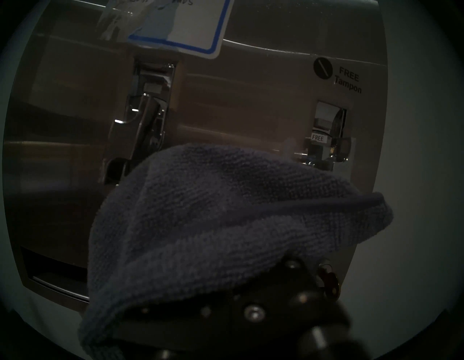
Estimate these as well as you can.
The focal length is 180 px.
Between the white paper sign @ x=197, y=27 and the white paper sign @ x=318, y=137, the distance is four inches.
